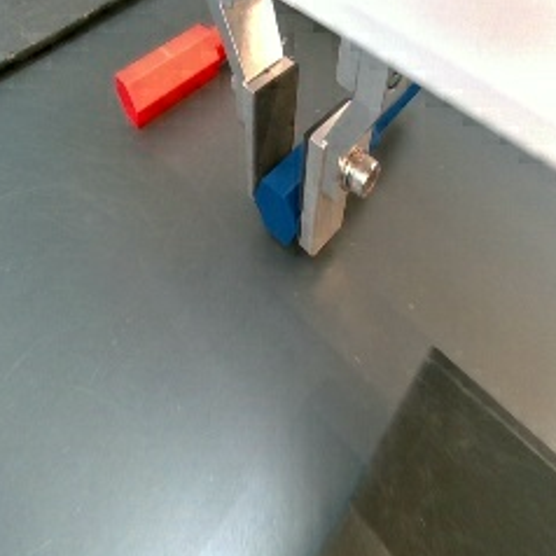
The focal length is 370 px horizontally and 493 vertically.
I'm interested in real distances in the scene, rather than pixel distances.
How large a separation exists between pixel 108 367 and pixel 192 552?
0.190 feet

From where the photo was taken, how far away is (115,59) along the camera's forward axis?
232 millimetres

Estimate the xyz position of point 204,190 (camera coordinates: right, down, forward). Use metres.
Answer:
(-0.035, -0.031, 0.173)

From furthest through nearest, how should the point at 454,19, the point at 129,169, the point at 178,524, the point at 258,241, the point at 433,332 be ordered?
the point at 129,169, the point at 258,241, the point at 433,332, the point at 178,524, the point at 454,19

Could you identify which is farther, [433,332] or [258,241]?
[258,241]

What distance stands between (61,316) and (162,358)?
0.046 m

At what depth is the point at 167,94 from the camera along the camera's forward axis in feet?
0.644

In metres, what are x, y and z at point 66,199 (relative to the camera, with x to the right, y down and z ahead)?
(-0.102, -0.028, 0.173)

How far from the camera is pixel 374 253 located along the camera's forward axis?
0.152 m

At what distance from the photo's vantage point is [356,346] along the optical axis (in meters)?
0.133

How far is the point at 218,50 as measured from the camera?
20.9cm

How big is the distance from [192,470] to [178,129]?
0.136 meters

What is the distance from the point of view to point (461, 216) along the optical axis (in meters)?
0.160

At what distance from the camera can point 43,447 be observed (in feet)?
0.390

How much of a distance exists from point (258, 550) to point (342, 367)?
5.1 centimetres

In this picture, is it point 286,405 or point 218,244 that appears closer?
point 286,405

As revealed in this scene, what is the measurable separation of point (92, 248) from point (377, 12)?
0.136 meters

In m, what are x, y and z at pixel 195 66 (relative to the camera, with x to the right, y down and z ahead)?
(-0.046, -0.088, 0.202)

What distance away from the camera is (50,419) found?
123 millimetres

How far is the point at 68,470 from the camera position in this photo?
0.379 feet

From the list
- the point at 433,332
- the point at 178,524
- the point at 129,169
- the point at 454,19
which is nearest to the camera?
the point at 454,19

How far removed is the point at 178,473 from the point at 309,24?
22.2 cm

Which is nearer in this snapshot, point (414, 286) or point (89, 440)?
point (89, 440)
